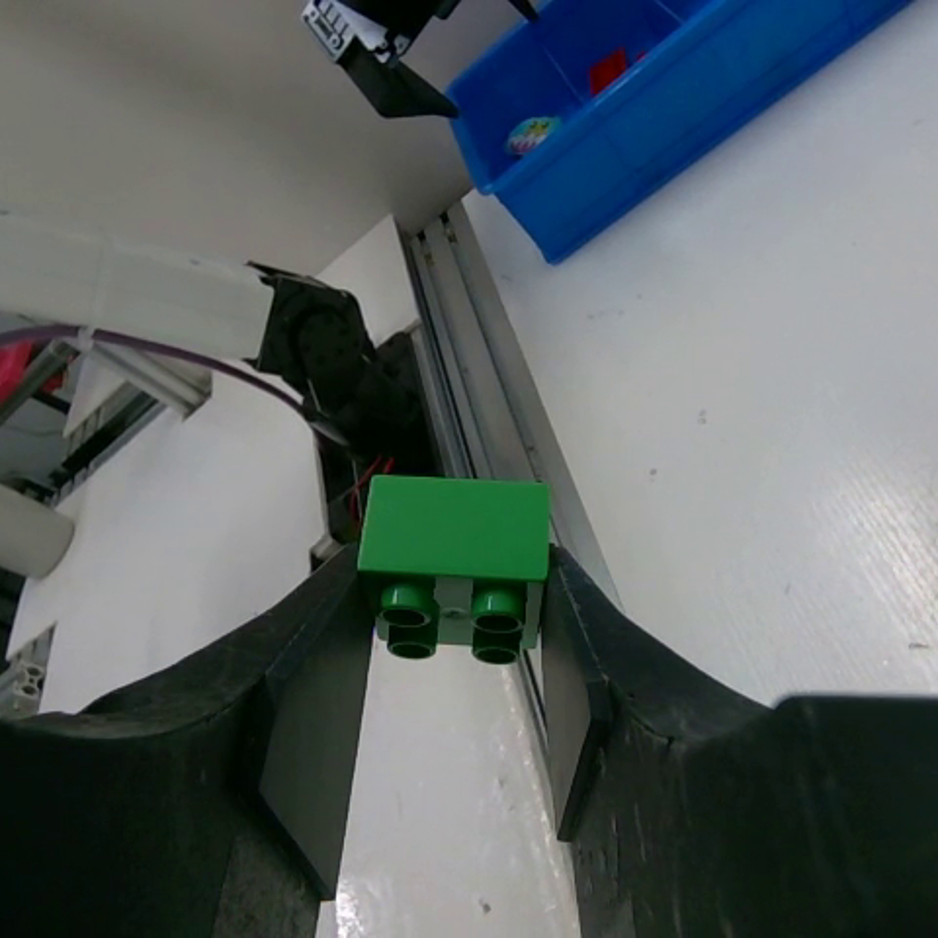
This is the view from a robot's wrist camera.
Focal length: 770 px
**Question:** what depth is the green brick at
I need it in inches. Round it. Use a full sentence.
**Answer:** Seen from the camera, the green brick lies at a depth of 5 inches.

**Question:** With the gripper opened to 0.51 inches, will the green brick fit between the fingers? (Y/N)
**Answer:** N

